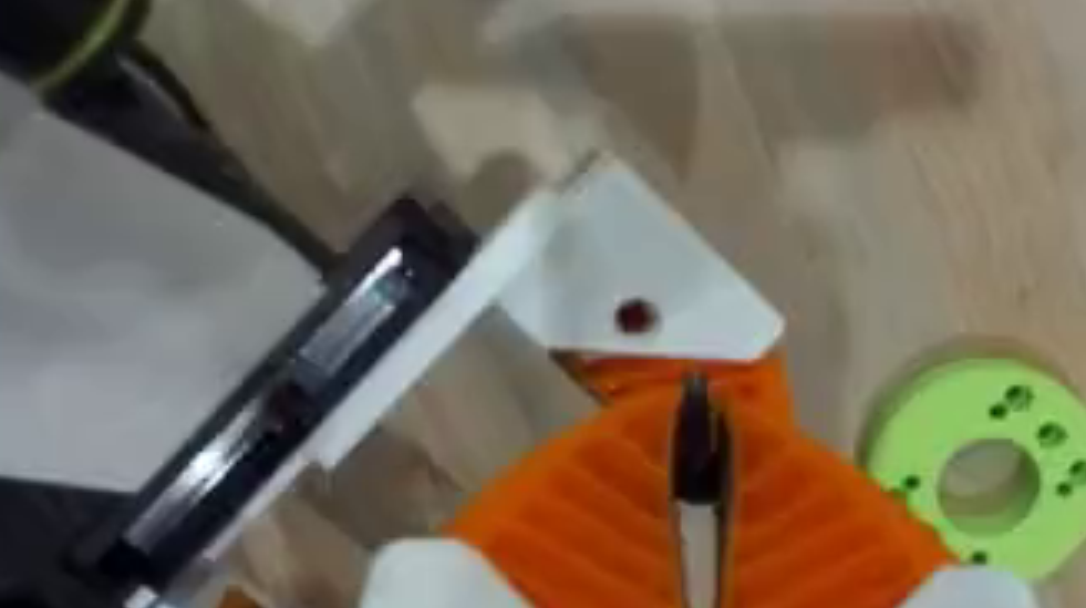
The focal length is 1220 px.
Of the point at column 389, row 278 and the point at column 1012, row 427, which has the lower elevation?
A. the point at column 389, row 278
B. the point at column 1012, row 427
B.
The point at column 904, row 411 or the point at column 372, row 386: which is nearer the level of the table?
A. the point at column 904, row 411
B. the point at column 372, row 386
A.
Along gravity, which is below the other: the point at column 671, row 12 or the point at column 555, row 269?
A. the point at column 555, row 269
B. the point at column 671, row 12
B.
